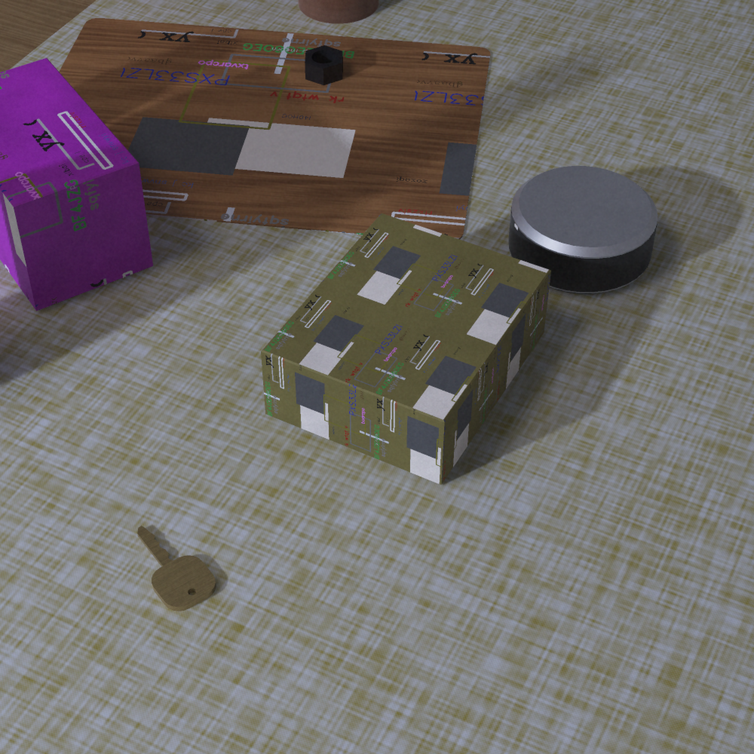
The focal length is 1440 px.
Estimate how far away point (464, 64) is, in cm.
100.4
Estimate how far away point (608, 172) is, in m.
0.859
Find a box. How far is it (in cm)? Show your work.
Pixel: (406, 346)
Edges: (305, 300), (509, 383)
Size in pixels = √((509 - 305)² + (383 - 300)²) = 220 px
Actual size ≈ 11.8 cm
Depth = focal length × actual size / size in pixels = 1440 × 11.8 / 220 = 77.2 cm
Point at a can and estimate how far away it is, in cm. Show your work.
Pixel: (583, 228)
Edges: (509, 221), (653, 237)
Size in pixels = √((653 - 509)² + (237 - 221)²) = 145 px
Actual size ≈ 8.3 cm
Depth = focal length × actual size / size in pixels = 1440 × 8.3 / 145 = 82.4 cm
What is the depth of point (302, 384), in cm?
73.1
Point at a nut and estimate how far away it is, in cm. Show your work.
Pixel: (323, 65)
Edges: (304, 65), (342, 65)
Size in pixels = 342 - 304 = 38 px
Actual size ≈ 2.6 cm
Depth = focal length × actual size / size in pixels = 1440 × 2.6 / 38 = 98.5 cm
